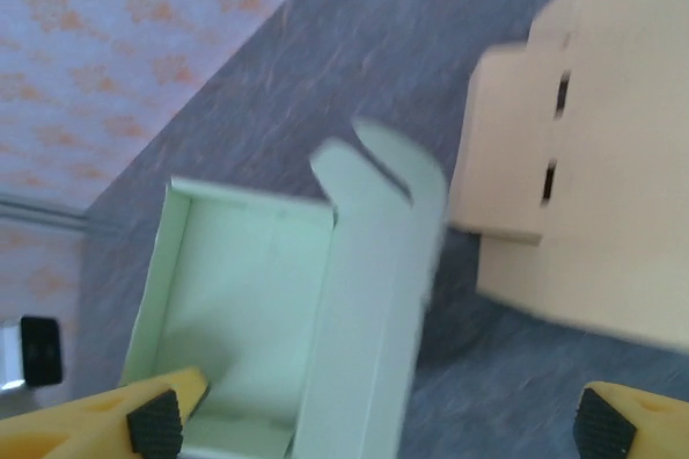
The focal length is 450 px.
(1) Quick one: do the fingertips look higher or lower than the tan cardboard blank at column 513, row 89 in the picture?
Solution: Lower.
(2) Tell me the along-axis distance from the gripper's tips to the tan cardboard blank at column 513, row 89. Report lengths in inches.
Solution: 7.1 in.
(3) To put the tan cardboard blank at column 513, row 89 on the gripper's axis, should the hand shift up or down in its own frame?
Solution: Up.
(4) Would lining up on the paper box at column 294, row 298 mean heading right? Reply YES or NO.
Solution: NO.
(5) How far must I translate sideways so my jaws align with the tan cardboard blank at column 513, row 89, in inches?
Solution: Right by 2.9 in.
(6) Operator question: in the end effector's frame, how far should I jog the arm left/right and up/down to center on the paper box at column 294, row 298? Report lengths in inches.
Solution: Left by 2.0 in, down by 3.6 in.
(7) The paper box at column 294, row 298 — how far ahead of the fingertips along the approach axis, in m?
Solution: 0.171 m.
